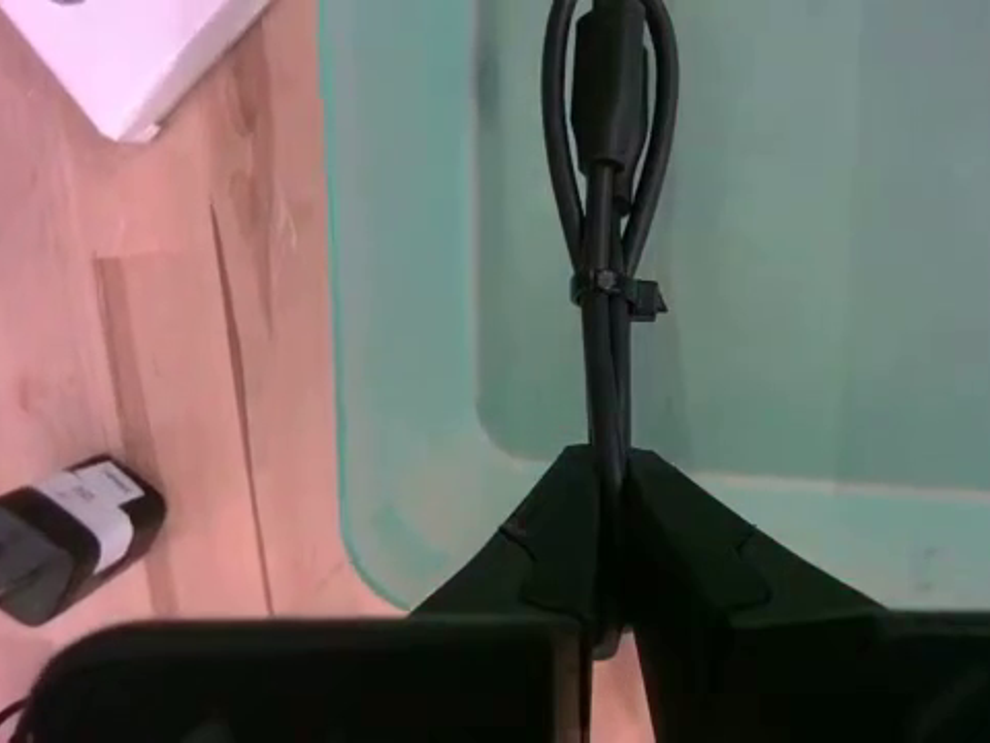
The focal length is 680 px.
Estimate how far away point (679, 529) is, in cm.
7.5
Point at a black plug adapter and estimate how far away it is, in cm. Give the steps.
Pixel: (50, 531)
Edge pixels: (10, 491), (84, 598)
Size in pixels = sqrt((84 - 10)^2 + (598 - 491)^2) = 130 px
Physical size: about 3.7 cm
Distance from the camera = focal length * physical size / size in pixels = 680 * 3.7 / 130 = 19.4 cm
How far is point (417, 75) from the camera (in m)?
0.177
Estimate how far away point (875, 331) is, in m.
0.172
